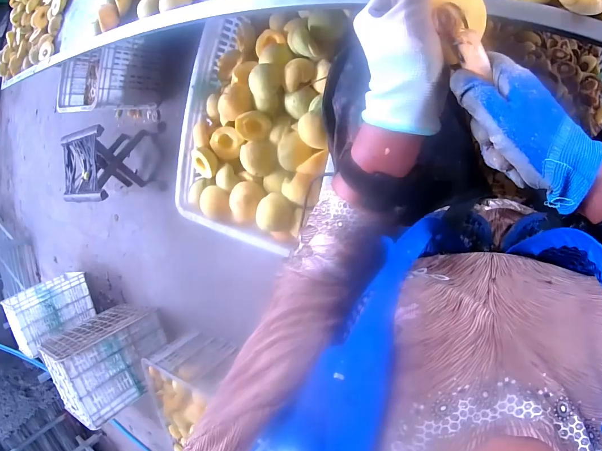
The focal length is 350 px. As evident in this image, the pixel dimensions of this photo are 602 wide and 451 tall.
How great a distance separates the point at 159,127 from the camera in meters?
1.11

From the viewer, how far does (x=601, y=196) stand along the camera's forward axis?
0.579 feet

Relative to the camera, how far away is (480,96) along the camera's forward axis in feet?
0.67

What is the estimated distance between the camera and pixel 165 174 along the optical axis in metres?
1.14

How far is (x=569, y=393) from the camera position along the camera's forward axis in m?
0.13

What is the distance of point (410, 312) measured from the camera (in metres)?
0.21

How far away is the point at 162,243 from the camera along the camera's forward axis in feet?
4.15

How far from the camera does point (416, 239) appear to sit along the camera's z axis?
224 mm

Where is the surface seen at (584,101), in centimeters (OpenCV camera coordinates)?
(46.5, -22.2, 41.8)

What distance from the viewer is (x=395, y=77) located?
0.22 m
